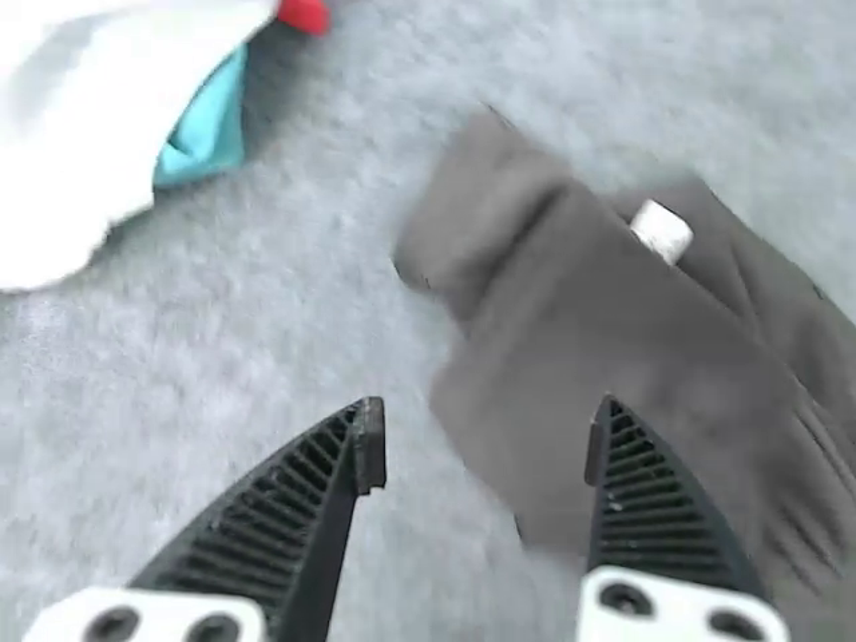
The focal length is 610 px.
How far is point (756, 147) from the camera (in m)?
0.22
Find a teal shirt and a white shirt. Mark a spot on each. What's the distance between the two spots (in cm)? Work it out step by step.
Teal shirt: at (201, 127), depth ≈ 18.3 cm
White shirt: at (94, 107), depth ≈ 17.7 cm
Gap in the image plane ≈ 2.9 cm
Depth gap = 18.3 - 17.7 = 0.6 cm
Total distance = √(gap in the image plane² + depth gap²) = √(2.9² + 0.6²) = 3.0 cm
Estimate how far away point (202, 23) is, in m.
0.17
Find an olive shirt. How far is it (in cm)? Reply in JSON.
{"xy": [629, 321], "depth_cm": 22.8}
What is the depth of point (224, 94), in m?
0.18
